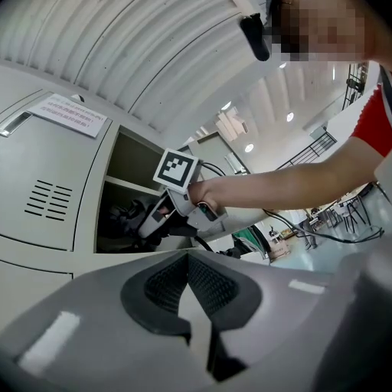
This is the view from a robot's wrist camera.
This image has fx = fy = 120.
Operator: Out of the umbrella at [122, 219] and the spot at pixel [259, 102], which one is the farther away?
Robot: spot at pixel [259, 102]
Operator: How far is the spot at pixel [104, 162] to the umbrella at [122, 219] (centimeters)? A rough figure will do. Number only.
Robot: 14
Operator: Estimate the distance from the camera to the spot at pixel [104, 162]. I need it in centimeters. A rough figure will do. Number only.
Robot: 22
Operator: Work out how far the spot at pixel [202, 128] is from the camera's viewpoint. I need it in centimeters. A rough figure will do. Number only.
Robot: 366
